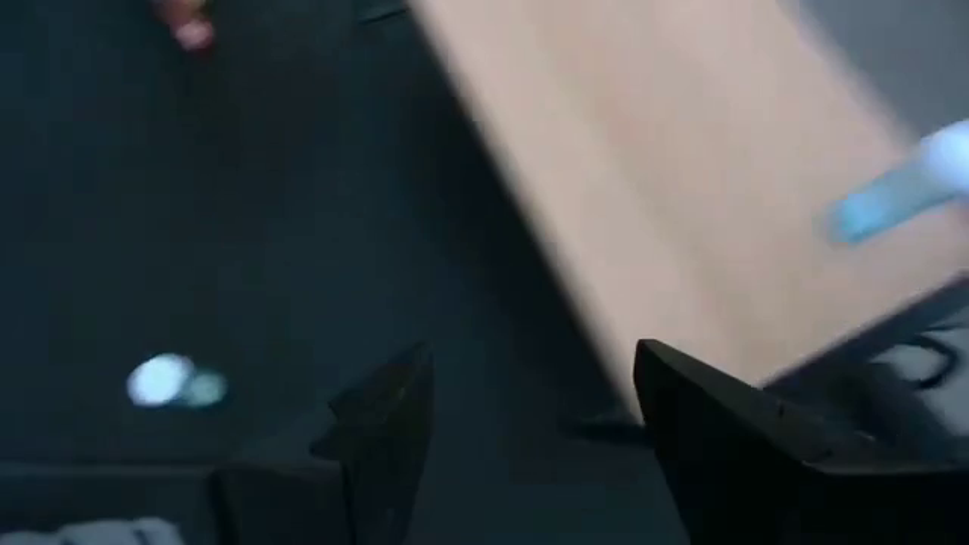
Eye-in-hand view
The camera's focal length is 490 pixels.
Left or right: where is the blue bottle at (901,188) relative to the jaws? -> right
